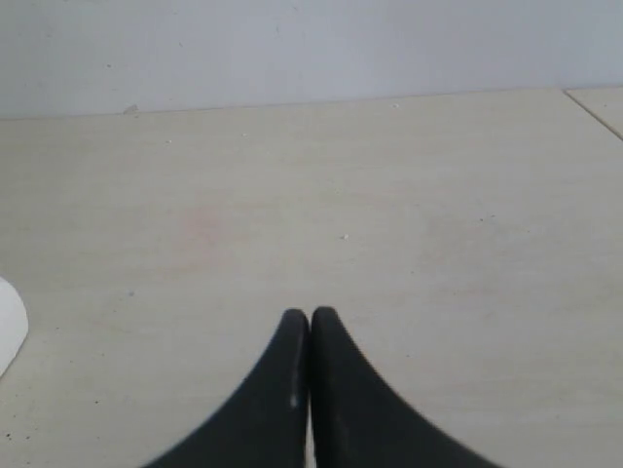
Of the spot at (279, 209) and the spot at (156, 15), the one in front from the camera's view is the spot at (279, 209).
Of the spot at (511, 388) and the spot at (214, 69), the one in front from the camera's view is the spot at (511, 388).
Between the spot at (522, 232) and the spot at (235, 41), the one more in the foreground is the spot at (522, 232).
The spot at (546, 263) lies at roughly thirty-six centimetres from the camera.
